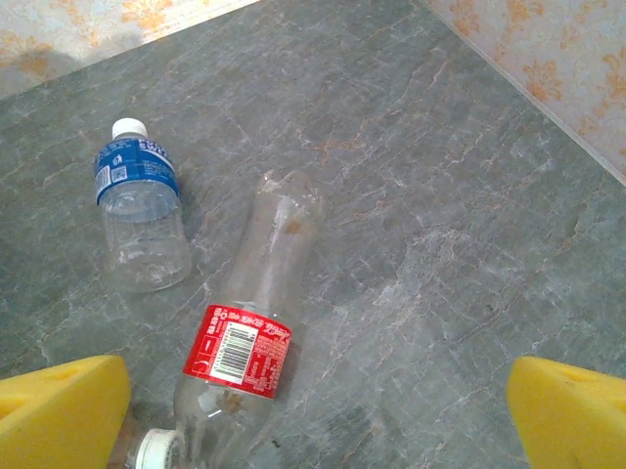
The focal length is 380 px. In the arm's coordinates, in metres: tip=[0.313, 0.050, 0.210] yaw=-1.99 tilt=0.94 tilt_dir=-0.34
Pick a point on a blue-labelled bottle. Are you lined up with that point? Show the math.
Blue-labelled bottle: at (149, 258)
Going straight down, the gripper lands at: (350, 410)
Error right in the picture ~ -0.140 m
Error up in the picture ~ 0.100 m
Picture right, in the arm's axes = (cos(yaw), sin(yaw)) = (cos(-1.99), sin(-1.99)) = (-0.407, -0.913)
Picture up, in the arm's axes = (-sin(yaw), cos(yaw)) = (0.913, -0.407)
Move = error right * picture right + error up * picture up = -0.140 * (-0.407, -0.913) + 0.100 * (0.913, -0.407) = (0.148, 0.087) m
Goal = tip + move = (0.313, 0.050) + (0.148, 0.087) = (0.461, 0.137) m
Length of the move = sqrt(0.148**2 + 0.087**2) = 0.172 m
Lined up (within 0.02 m)? 0.172 >= 0.02, so no
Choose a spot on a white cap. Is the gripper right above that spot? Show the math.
White cap: at (124, 126)
Going straight down, the gripper lands at: (350, 410)
Error right in the picture ~ -0.192 m
Error up in the picture ~ 0.233 m
Picture right, in the arm's axes = (cos(yaw), sin(yaw)) = (cos(-1.99), sin(-1.99)) = (-0.407, -0.913)
Picture up, in the arm's axes = (-sin(yaw), cos(yaw)) = (0.913, -0.407)
Move = error right * picture right + error up * picture up = -0.192 * (-0.407, -0.913) + 0.233 * (0.913, -0.407) = (0.291, 0.080) m
Goal = tip + move = (0.313, 0.050) + (0.291, 0.080) = (0.604, 0.130) m
Length of the move = sqrt(0.291**2 + 0.080**2) = 0.302 m
Lined up (within 0.02 m)? 0.302 >= 0.02, so no
